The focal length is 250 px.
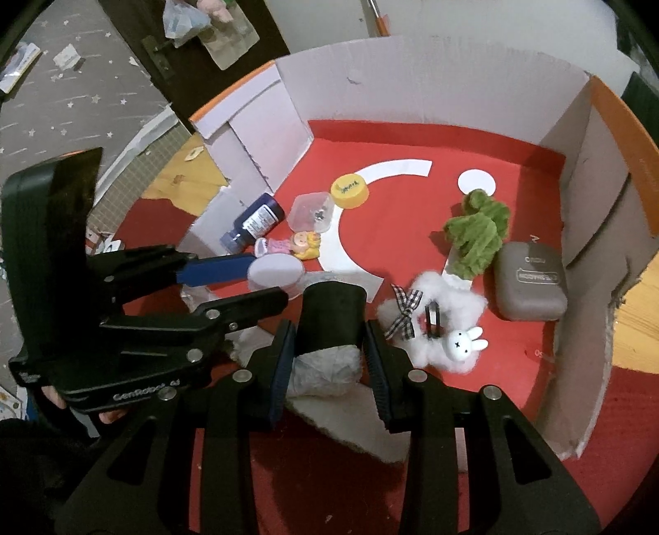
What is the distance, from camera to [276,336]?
0.10 m

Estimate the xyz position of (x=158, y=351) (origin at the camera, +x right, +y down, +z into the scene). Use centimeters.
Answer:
(-7.3, 3.9, 8.9)

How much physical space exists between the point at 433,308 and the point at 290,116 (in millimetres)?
229

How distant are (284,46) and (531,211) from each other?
67.38 inches

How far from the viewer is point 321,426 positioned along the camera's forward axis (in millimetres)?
86

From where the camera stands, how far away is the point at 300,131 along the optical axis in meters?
0.25

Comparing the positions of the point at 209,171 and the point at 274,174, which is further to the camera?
the point at 209,171

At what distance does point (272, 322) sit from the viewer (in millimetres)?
168

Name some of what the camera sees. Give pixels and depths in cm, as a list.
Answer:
- white fluffy bunny clip [436,329]: 12.0 cm

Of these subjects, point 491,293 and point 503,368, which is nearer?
point 503,368

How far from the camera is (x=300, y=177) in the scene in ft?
0.80

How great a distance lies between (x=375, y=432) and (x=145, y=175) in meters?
1.18

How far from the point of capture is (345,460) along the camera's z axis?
4.49 inches

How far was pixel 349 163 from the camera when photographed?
0.753ft

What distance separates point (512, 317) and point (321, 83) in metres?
0.24

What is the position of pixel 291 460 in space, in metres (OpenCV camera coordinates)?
(-0.021, 0.123, 0.123)

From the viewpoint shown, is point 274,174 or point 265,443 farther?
point 274,174

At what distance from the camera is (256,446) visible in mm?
133
